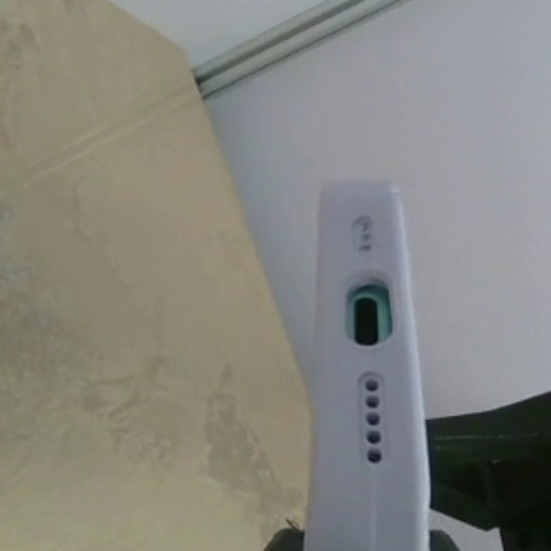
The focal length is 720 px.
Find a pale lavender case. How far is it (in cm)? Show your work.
Location: (365, 353)
Endpoints: (311, 467), (427, 467)
Size in pixels = 427 − 311 = 116 px
Physical size ≈ 1.3 cm
Depth = focal length × physical size / size in pixels = 720 × 1.3 / 116 = 8.1 cm
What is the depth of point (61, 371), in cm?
40.2
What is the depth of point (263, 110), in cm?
82.2
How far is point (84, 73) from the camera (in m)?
0.548
